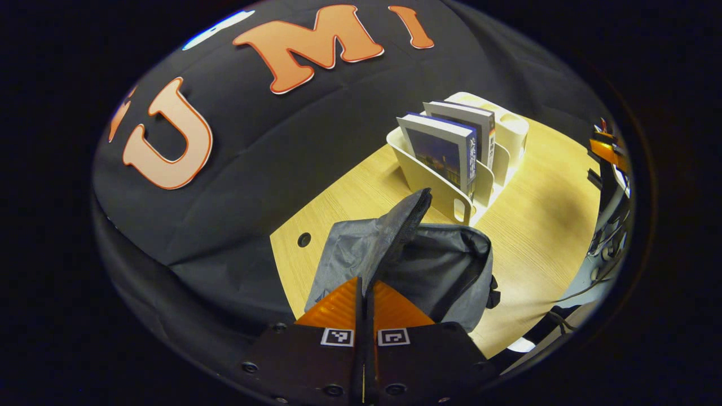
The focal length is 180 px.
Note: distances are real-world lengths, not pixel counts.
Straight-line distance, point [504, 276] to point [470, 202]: 0.21 metres.
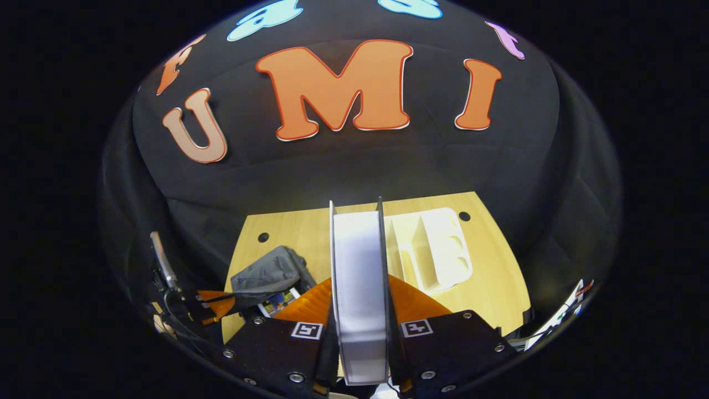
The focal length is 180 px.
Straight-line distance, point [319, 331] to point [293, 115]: 0.48 metres.
